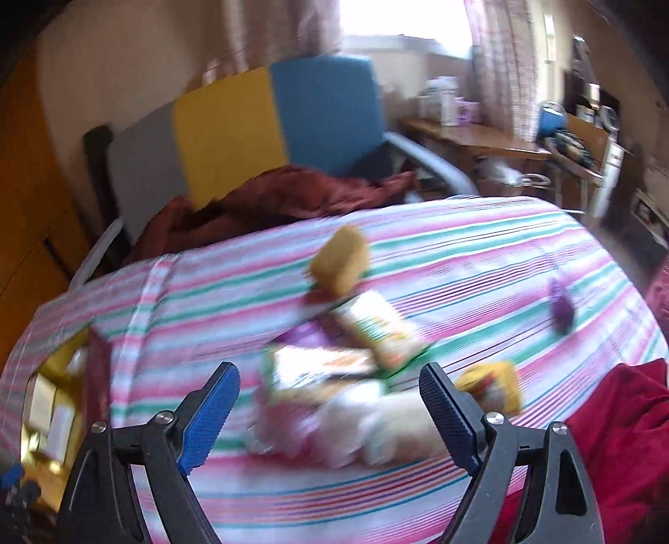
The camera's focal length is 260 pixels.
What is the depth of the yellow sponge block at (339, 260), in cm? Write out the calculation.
Physical span ≈ 6.2 cm
Edge pixels: (321, 246), (362, 278)
Apparent span = sqrt((362 - 321)^2 + (278 - 246)^2) = 52 px
Distance from the camera = focal length * physical span / apparent span = 260 * 6.2 / 52 = 31.0 cm
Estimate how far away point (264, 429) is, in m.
0.185
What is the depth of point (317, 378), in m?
0.195
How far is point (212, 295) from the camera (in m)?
0.336
